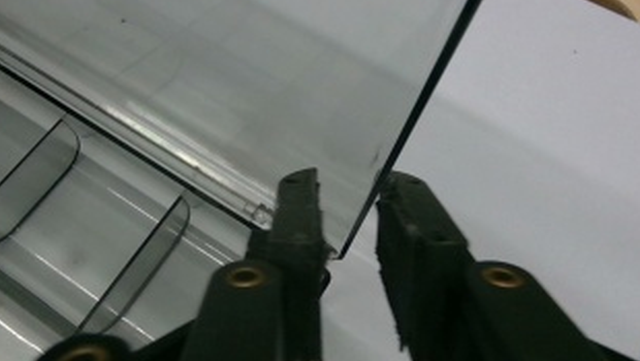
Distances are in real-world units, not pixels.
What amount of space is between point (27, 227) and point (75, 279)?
0.101 ft

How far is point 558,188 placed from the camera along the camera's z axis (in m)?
0.199

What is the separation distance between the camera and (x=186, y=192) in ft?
0.618

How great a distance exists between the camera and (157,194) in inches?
7.40

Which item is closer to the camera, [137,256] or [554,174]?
[137,256]

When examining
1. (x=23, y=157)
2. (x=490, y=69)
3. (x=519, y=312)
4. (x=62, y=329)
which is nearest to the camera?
(x=519, y=312)

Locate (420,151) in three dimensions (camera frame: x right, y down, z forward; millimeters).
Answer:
(45, -13, 202)

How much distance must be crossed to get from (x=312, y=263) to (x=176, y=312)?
0.114 metres

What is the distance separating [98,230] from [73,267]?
0.017m

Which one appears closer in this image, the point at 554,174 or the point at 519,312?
the point at 519,312

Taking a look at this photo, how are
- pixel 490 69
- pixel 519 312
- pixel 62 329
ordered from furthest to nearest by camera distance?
1. pixel 490 69
2. pixel 62 329
3. pixel 519 312

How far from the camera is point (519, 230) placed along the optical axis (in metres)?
0.191

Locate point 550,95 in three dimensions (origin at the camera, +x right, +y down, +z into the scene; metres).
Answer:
(0.110, -0.040, 0.215)

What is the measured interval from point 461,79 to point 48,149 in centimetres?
19.1

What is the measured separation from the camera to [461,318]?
0.077 m

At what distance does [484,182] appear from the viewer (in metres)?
0.198

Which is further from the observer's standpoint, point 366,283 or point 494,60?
point 494,60

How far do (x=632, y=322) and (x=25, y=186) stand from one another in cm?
25.5

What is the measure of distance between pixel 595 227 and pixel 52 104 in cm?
24.5

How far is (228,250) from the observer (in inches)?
7.11

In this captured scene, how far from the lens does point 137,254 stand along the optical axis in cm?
17.8

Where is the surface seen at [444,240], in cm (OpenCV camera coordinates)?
(2.1, 1.0, 7.7)

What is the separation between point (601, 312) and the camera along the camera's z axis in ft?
0.593
